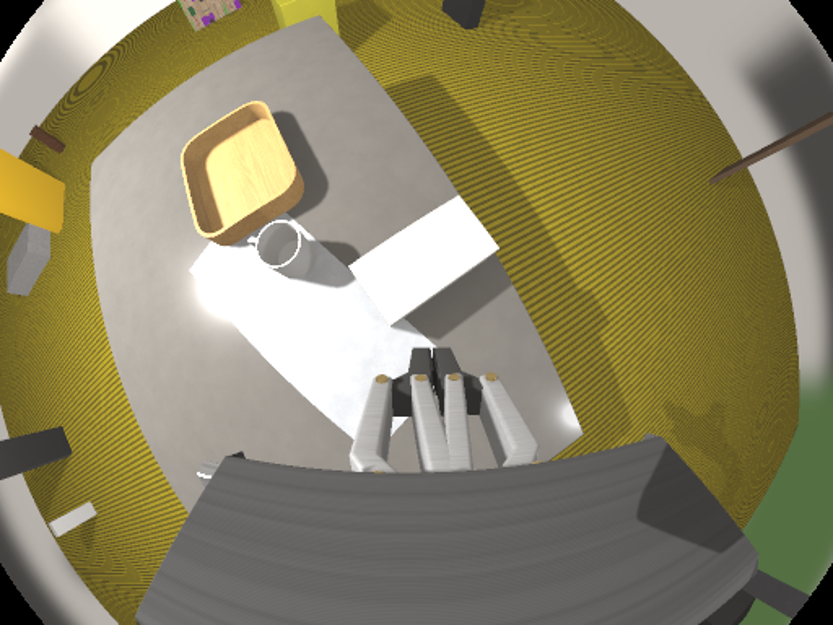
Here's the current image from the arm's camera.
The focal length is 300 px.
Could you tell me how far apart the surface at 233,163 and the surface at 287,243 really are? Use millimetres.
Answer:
approximately 259 mm
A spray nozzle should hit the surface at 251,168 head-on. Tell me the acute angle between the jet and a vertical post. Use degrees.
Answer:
approximately 0°
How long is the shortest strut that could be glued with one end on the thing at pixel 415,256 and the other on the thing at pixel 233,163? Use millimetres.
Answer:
approximately 196 mm
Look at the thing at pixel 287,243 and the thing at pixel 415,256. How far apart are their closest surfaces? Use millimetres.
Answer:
approximately 81 mm
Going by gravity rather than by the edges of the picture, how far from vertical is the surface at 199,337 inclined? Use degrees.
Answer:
approximately 90°
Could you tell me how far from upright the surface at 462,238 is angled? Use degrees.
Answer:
approximately 90°
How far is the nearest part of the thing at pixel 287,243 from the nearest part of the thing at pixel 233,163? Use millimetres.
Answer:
approximately 47 mm
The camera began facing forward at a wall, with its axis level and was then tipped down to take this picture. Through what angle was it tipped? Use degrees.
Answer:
approximately 84°
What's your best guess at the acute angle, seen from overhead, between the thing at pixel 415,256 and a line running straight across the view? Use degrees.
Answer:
approximately 36°
